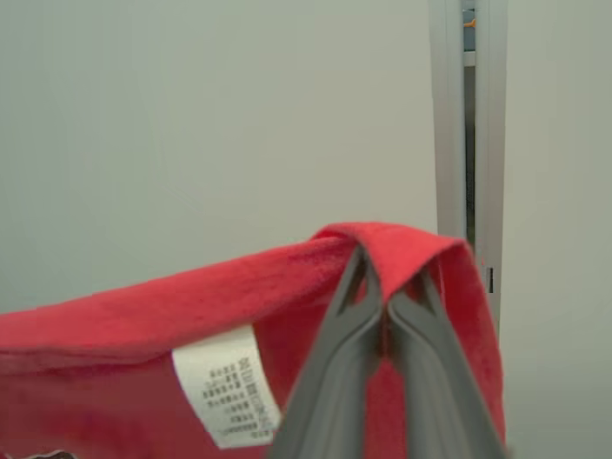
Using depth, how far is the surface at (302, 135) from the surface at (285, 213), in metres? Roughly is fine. In the real scene, the surface at (302, 135) and the surface at (285, 213) are separated by 0.09 metres, point to point.
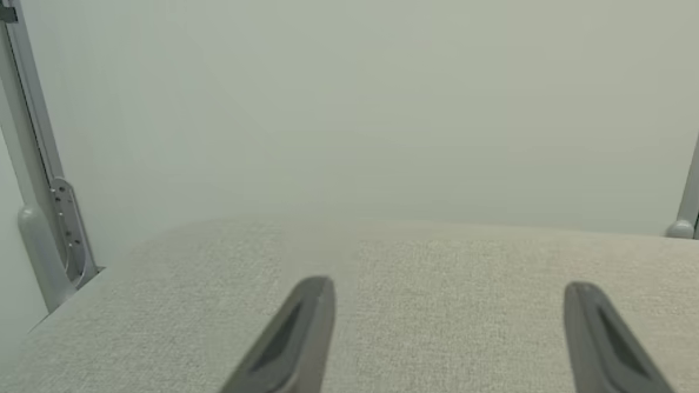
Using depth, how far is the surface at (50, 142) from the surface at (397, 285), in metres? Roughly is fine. In the real scene, the surface at (50, 142) and the surface at (397, 285) are separated by 0.75 metres, point to point.
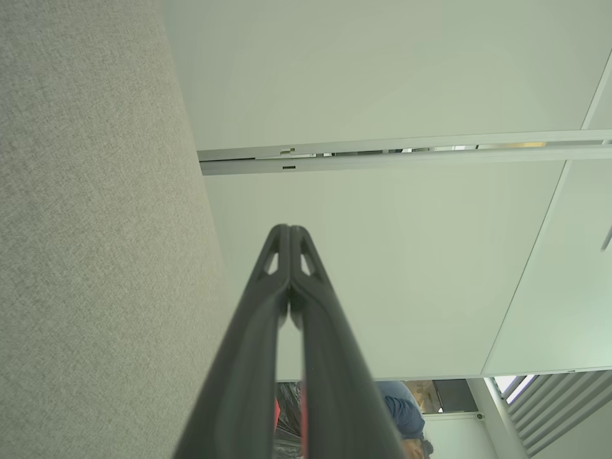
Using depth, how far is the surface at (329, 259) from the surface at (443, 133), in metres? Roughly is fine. In the real scene, the surface at (329, 259) and the surface at (443, 133) are separated by 0.47 metres, point to point.
